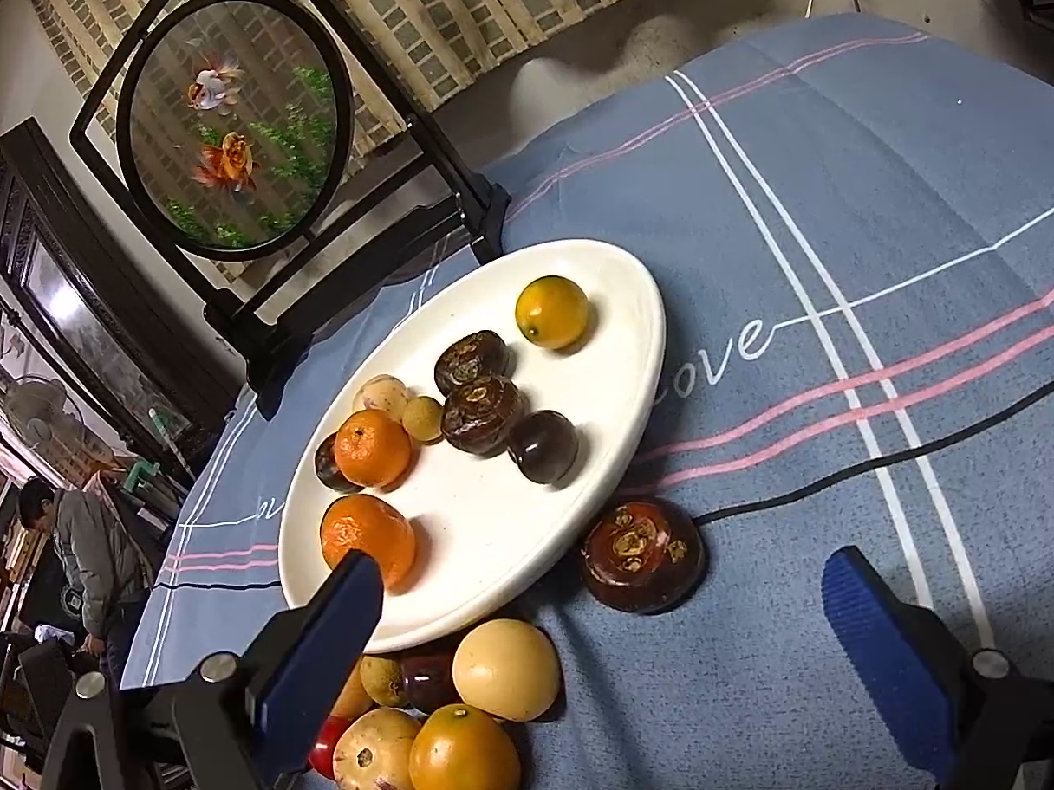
* **the white plate depth value:** 8.8 in.
* **the yellow fruit @ 552,307 to the white plate @ 494,530 straight line:** 4.4 in.
* **the yellow fruit @ 552,307 physical width:** 1.5 in.
* **farther from lens, the big orange mandarin @ 360,522 or the yellow fruit @ 552,307:** The yellow fruit.
